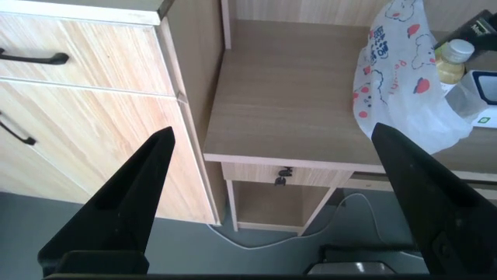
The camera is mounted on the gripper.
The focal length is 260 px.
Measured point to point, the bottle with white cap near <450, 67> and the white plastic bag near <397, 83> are 82 mm apart.
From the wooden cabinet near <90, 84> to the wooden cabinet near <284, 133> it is 366 mm.
